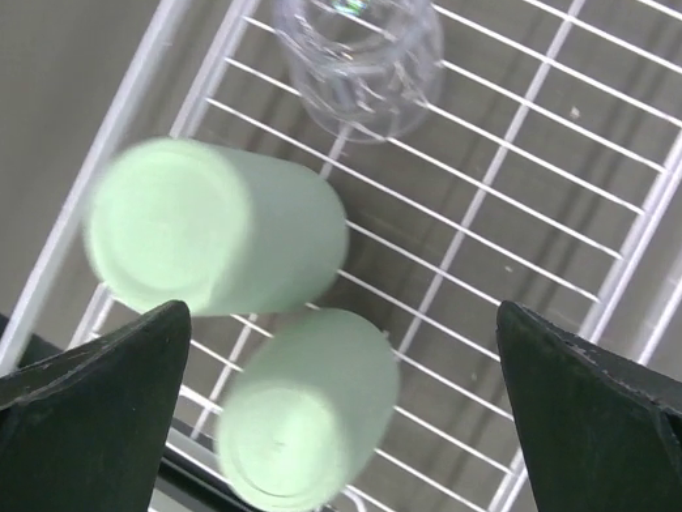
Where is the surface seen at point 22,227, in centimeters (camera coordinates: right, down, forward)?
(-22.9, -2.0, 37.2)

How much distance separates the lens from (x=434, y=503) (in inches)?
13.02

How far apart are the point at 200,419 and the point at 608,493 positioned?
0.305 metres

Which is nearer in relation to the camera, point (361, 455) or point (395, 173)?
point (361, 455)

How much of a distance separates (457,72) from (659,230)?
16.0 cm

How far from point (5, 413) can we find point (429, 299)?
0.277 metres

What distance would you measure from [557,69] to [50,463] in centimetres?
33.3

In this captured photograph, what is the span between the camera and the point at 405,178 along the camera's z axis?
13.04 inches

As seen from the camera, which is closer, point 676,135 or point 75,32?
point 676,135

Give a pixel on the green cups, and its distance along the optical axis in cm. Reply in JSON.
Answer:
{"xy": [349, 435], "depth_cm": 18.9}

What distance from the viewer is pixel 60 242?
25.2 cm

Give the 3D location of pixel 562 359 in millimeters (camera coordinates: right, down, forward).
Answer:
(46, 21, 104)

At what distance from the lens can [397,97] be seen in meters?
0.234

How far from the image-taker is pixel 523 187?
0.320 meters

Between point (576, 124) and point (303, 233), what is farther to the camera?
point (576, 124)

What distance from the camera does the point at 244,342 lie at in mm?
348

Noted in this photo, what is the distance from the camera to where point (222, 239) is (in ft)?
0.547

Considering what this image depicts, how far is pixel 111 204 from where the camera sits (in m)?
0.173
